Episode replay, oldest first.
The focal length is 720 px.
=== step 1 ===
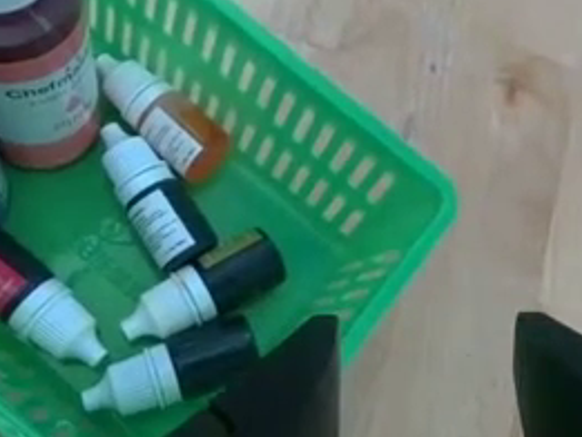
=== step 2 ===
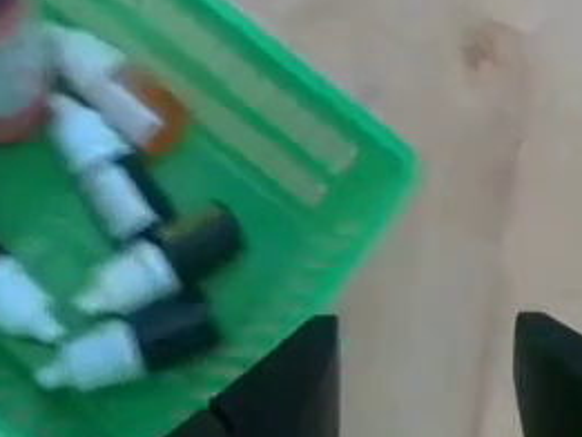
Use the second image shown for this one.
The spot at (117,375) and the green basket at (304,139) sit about 8.1 cm from each other.
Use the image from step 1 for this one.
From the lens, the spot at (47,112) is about 18.9 cm away.
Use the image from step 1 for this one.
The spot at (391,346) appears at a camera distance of 23.0 cm.
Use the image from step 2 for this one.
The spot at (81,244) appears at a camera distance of 21.8 cm.
